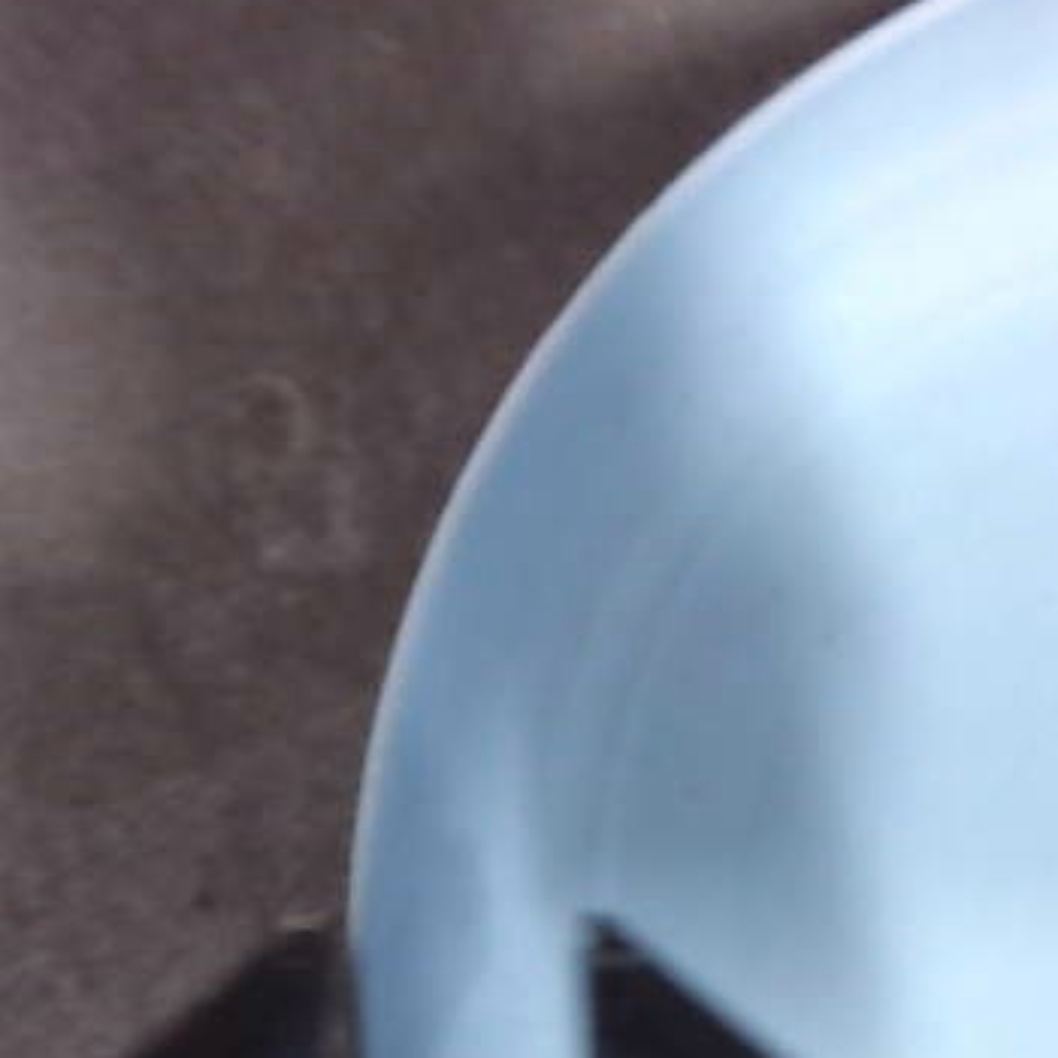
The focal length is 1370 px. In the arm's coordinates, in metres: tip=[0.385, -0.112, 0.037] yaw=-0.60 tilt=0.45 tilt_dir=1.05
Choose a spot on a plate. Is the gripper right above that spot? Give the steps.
Plate: pixel (899, 636)
Spot straight below the gripper: (459, 948)
Offset right in the picture ≈ 0.050 m
Offset up in the picture ≈ 0.034 m
Picture right, in the arm's axes = (cos(yaw), sin(yaw)) = (cos(-0.60), sin(-0.60)) = (0.825, -0.565)
Picture up, in the arm's axes = (-sin(yaw), cos(yaw)) = (0.565, 0.825)
Move = offset right × picture right + offset up × picture up = 0.050 × (0.825, -0.565) + 0.034 × (0.565, 0.825) = (0.060, 0.000) m
New position = tip + move = (0.385, -0.112) + (0.060, 0.000) = (0.445, -0.112) m
Distance to move = √(0.060² + 0.000²) = 0.060 m
Lined up (within 0.02 m)? 0.060 ≥ 0.02, so no
